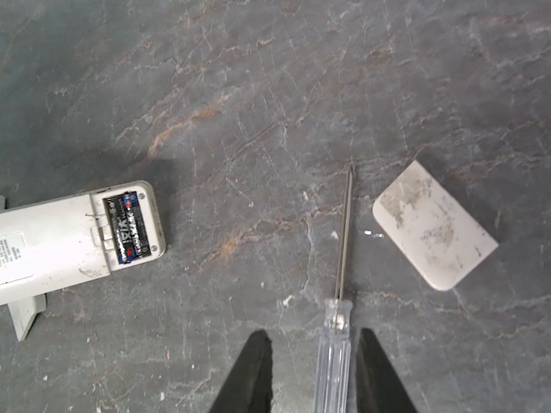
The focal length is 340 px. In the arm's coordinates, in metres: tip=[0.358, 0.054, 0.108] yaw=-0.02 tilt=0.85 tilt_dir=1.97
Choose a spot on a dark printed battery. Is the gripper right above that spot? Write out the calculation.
Dark printed battery: at (127, 227)
Spot straight below the gripper: (388, 313)
Gap right in the image: about -0.167 m
Gap up in the image: about 0.049 m
Image right, in the arm's axes = (cos(yaw), sin(yaw)) = (cos(-0.02), sin(-0.02)) = (1.000, -0.020)
Image up, in the arm's axes = (-sin(yaw), cos(yaw)) = (0.020, 1.000)
Move = gap right * image right + gap up * image up = -0.167 * (1.000, -0.020) + 0.049 * (0.020, 1.000) = (-0.166, 0.052) m
Target = tip + move = (0.358, 0.054) + (-0.166, 0.052) = (0.192, 0.106) m
Length of the move = sqrt((-0.166)^2 + 0.052^2) = 0.174 m
Lined up (within 0.02 m)? 0.174 >= 0.02, so no
